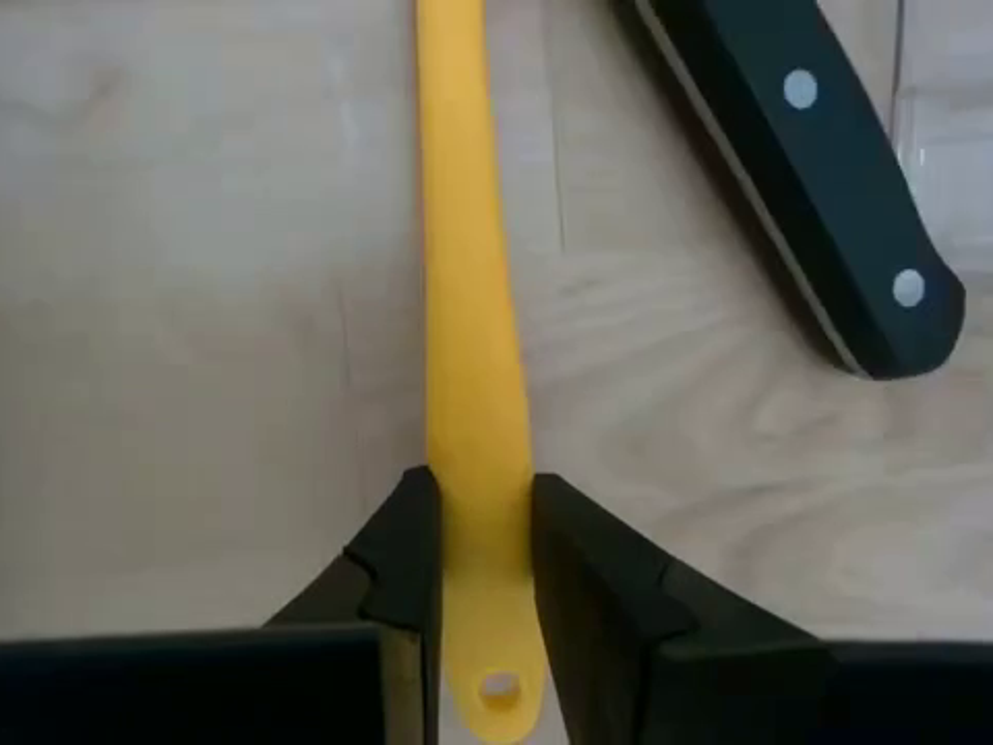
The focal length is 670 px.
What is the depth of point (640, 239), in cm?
11.1
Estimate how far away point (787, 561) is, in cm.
12.3
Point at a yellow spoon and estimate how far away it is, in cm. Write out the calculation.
Pixel: (476, 412)
Endpoints: (428, 374), (520, 367)
Size in pixels = √((520 − 428)² + (374 − 367)²) = 92 px
Real size ≈ 1.4 cm
Distance from the camera = focal length × real size ÷ size in pixels = 670 × 1.4 ÷ 92 = 10.2 cm
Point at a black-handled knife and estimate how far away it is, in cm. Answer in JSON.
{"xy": [754, 52], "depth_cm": 9.7}
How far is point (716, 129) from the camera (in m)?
0.10
